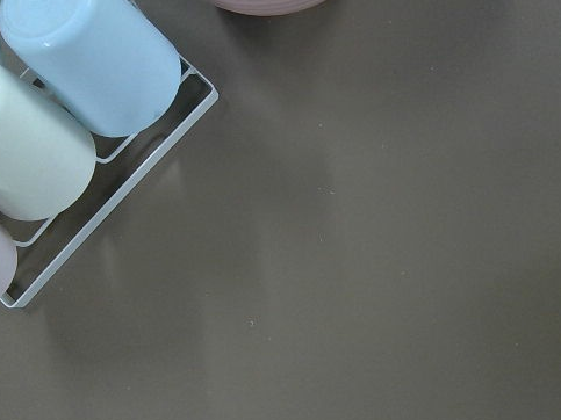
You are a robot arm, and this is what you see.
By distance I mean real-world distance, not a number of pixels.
Please determine how far apart the spot at 130,265 and the spot at 162,237 are.
Answer: Approx. 1.3 inches
Looking at this photo, what's the depth of the spot at 357,73?
Answer: Approx. 16.2 inches
Estimate the distance from the camera to the spot at 266,27.
Answer: Approx. 16.9 inches
Let me know the depth of the spot at 130,265.
Answer: Approx. 16.1 inches
From the camera's point of view, which is nearer: the spot at 376,291 or the spot at 180,4?
Answer: The spot at 376,291
From this vantage point, how far off is the spot at 412,244?
Answer: Approx. 15.2 inches
camera to the spot at 162,237 distance pls
Answer: Approx. 16.1 inches
